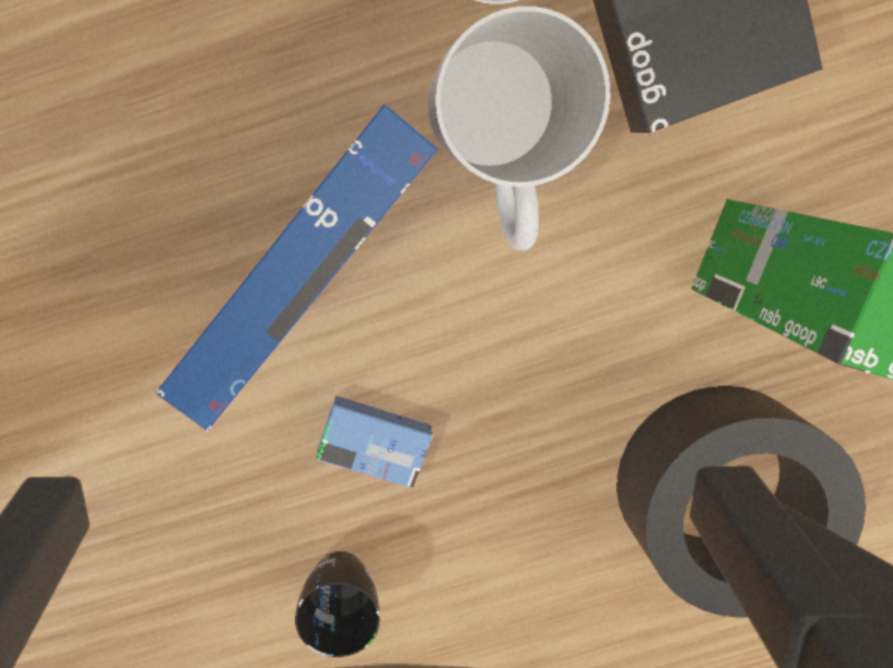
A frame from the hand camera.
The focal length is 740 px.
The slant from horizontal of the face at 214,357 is 0°.
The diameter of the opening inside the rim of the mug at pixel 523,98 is 0.067 m.
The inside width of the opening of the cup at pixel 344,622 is 0.044 m.
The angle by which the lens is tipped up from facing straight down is 17°.
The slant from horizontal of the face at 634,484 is 90°.
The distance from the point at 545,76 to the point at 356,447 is 0.220 m.
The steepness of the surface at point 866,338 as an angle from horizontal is 0°.
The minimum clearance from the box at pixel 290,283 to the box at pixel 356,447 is 0.053 m.
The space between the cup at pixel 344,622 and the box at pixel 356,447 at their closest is 0.051 m.
